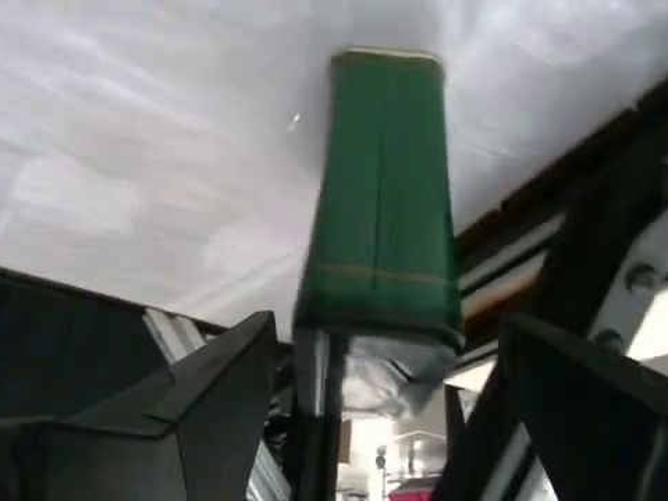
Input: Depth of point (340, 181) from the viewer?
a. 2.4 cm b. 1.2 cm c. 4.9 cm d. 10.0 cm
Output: d
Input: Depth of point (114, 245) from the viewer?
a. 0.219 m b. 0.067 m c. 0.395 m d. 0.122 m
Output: a
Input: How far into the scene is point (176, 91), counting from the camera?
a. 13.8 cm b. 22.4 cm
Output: a
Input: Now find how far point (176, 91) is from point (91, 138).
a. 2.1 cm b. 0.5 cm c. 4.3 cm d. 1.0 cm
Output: c
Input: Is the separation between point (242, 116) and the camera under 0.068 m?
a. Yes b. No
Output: b
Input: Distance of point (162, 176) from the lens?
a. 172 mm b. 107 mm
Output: a
